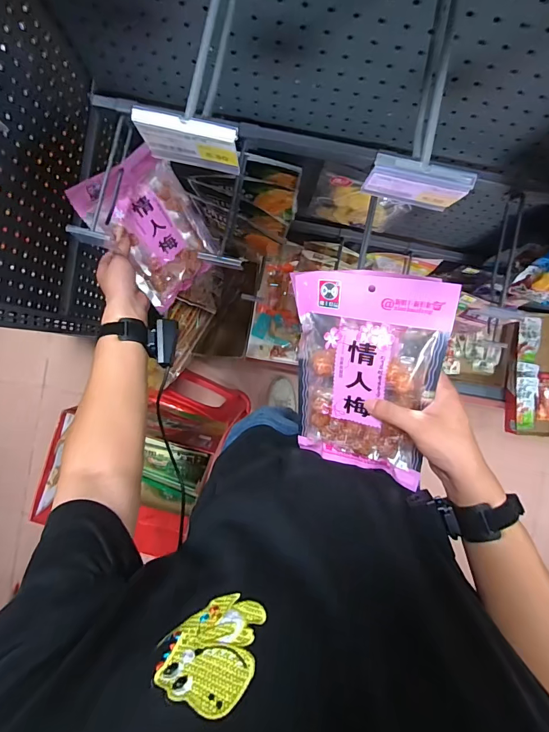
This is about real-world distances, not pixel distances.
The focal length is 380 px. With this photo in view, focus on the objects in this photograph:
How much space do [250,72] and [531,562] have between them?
0.628 metres

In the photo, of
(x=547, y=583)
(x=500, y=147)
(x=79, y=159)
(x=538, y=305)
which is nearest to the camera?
(x=547, y=583)

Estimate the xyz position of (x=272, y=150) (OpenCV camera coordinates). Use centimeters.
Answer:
(-0.3, -33.1, 58.5)

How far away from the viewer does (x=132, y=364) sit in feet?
1.695

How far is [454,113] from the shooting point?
478 mm

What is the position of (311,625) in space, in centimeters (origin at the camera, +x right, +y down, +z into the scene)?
(2.6, 18.7, 27.4)

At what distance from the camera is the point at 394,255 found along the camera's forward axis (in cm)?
95.1

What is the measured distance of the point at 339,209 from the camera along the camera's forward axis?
70.4 centimetres

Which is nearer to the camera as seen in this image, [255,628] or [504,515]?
[255,628]

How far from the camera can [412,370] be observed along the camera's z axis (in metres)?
0.422

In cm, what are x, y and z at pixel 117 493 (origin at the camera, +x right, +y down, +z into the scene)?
(-17.0, 13.8, 41.1)

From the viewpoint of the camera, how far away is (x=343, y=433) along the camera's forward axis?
48.7 centimetres

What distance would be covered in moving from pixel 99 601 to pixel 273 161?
22.96 inches

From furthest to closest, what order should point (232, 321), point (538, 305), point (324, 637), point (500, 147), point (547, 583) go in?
point (232, 321), point (538, 305), point (500, 147), point (547, 583), point (324, 637)

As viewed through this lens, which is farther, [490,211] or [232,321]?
[232,321]

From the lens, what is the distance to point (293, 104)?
50.0 cm

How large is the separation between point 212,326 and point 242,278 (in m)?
0.189

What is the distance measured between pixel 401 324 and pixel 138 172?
47.1cm

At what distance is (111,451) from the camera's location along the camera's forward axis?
0.450m

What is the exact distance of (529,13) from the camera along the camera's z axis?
0.335 meters

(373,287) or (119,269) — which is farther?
(119,269)

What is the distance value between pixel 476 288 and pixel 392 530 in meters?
0.736

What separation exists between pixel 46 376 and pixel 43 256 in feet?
3.223
